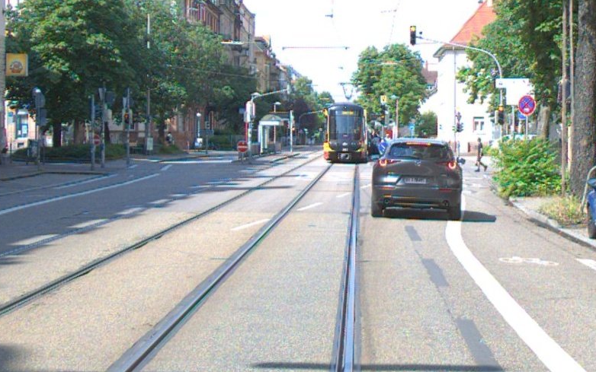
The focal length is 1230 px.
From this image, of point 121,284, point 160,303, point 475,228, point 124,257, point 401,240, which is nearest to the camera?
point 160,303

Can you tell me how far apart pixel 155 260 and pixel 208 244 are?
7.81 feet

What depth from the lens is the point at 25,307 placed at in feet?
36.8

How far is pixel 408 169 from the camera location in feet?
77.0

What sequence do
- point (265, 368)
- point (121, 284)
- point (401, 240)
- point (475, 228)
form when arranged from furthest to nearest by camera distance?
point (475, 228) > point (401, 240) > point (121, 284) > point (265, 368)

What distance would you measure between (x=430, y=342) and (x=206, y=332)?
1754 millimetres

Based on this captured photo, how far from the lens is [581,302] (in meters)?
12.1

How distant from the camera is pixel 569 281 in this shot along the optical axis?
547 inches

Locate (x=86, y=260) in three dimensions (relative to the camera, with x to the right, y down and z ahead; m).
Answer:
(-2.63, 0.88, 15.63)

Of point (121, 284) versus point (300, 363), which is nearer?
point (300, 363)

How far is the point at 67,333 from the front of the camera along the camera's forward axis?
9.66m

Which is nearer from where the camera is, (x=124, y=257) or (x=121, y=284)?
(x=121, y=284)

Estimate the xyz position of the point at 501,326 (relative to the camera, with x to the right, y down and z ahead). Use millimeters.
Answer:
(1687, 1116, 10178)

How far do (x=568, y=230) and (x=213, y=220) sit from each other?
660 cm

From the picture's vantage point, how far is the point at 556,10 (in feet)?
110

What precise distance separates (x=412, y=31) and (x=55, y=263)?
139ft

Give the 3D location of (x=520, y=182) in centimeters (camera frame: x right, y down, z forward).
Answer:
(633, -10, 3481)

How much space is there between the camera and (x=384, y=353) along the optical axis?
8883 mm

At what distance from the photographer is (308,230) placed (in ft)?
66.8

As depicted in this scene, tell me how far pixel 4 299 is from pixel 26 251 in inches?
195

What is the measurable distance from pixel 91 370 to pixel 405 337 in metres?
2.52

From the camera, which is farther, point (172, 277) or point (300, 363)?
point (172, 277)

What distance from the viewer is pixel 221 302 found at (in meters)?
11.6
